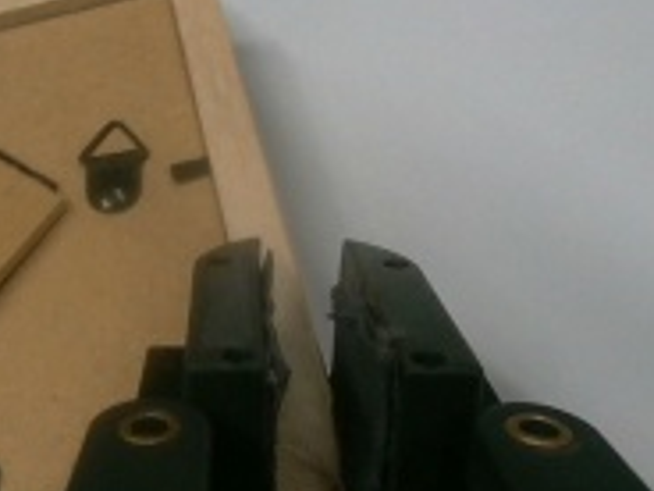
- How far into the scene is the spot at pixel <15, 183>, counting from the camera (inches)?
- About 5.0 inches.
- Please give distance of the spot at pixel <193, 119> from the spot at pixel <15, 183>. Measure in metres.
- Roughly 0.033 metres in a straight line.
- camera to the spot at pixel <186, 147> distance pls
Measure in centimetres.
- Looks like 13.4 centimetres.
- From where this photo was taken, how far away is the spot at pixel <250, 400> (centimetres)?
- Roughly 7.3 centimetres from the viewpoint.
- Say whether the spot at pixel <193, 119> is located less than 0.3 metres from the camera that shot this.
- yes
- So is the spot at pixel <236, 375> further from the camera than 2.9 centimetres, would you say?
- yes
